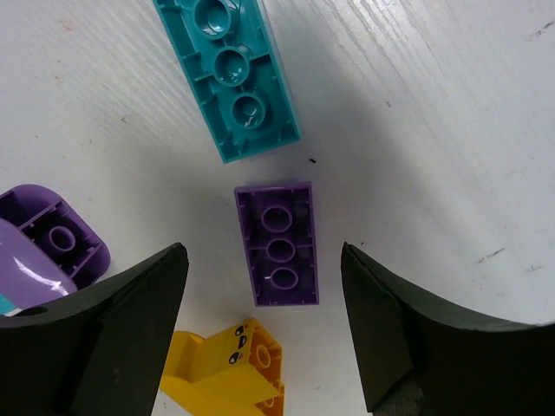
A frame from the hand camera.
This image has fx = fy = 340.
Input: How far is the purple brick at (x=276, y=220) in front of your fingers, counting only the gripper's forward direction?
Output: I'd say 0.8 centimeters.
